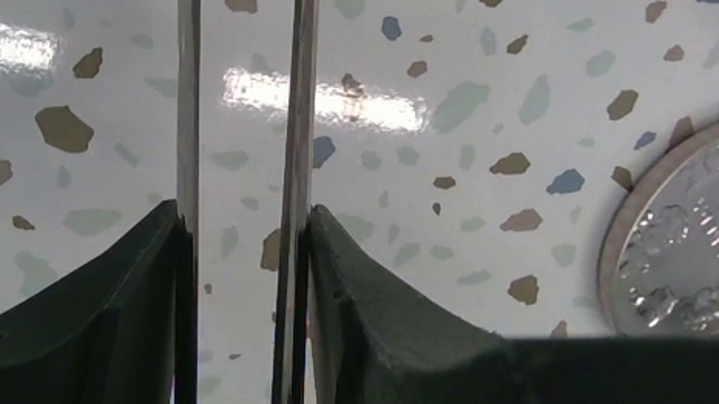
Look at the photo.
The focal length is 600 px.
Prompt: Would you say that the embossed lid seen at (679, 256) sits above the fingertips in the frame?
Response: No.

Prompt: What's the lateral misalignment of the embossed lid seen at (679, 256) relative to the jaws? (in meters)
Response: 0.213 meters right.

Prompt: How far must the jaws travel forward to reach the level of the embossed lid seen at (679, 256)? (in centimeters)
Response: ~6.6 centimeters.

